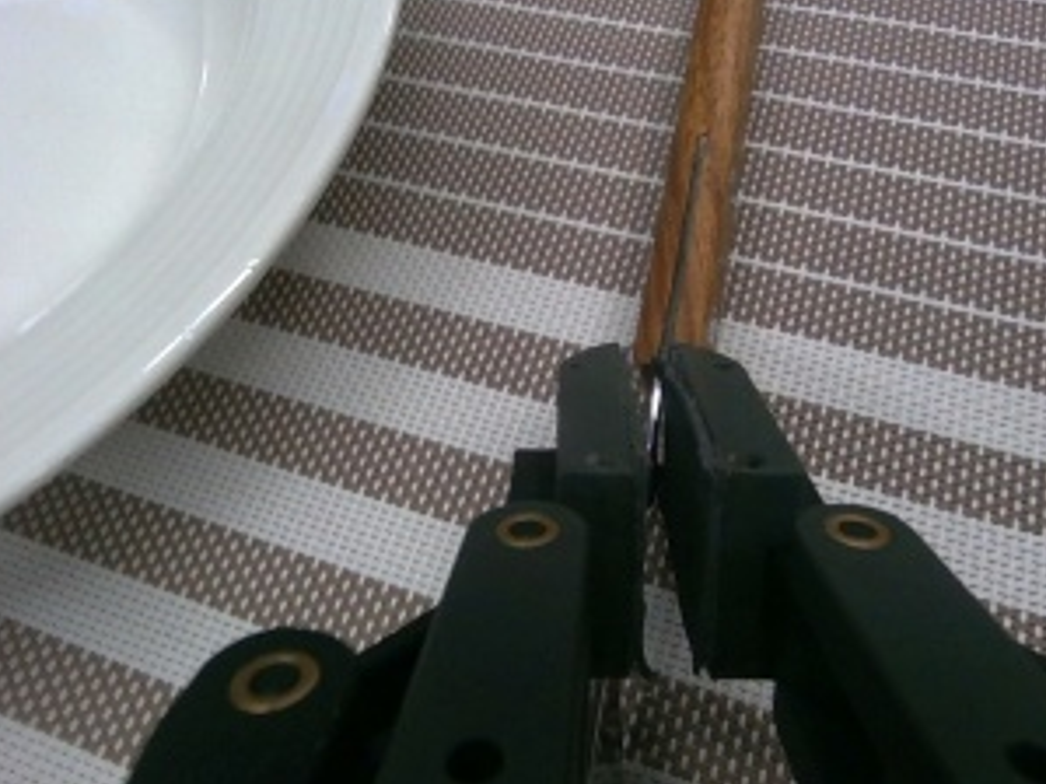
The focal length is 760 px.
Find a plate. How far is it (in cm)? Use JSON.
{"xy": [103, 96], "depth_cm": 15.3}
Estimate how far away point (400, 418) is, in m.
0.12
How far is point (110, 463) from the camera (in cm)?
12.5
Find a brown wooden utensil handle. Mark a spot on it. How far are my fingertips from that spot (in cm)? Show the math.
Where the fingertips would meet: pixel (639, 411), depth ≈ 11.2 cm
Brown wooden utensil handle: pixel (690, 236), depth ≈ 10.9 cm
Forward = object depth - fingertip depth = 10.9 - 11.2 = -0.3 cm
Right of the fingertips ≈ 0.7 cm
Down from the fingertips ≈ -2.5 cm
Straight-line distance = sqrt(forward^2 + right^2 + down^2) = sqrt((-0.3)^2 + 0.7^2 + (-2.5)^2) = 2.6 cm
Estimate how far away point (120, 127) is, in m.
0.15
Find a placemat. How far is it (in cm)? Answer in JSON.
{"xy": [267, 505], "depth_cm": 11.9}
